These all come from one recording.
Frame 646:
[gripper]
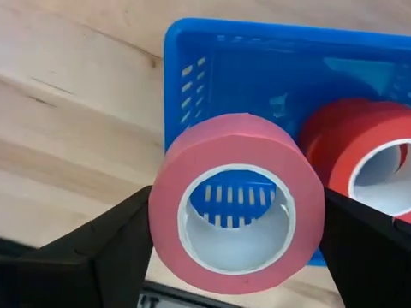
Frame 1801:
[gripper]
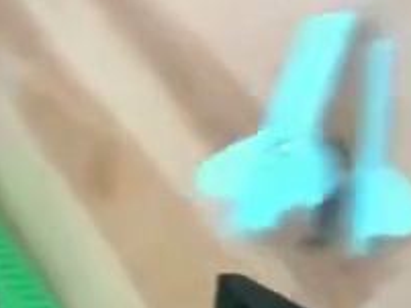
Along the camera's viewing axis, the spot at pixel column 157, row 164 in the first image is 190 mm out.
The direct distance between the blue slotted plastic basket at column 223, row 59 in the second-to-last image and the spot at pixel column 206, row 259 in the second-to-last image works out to 105 mm.
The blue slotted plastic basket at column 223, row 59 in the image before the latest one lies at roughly 153 mm from the camera.
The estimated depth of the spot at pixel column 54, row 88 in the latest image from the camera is 277 mm.
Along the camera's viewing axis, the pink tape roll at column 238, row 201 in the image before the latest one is 184 mm out.
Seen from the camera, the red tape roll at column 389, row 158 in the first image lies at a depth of 153 mm.
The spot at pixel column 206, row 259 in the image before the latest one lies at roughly 97 mm from the camera.
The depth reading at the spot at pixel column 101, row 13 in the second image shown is 251 mm.
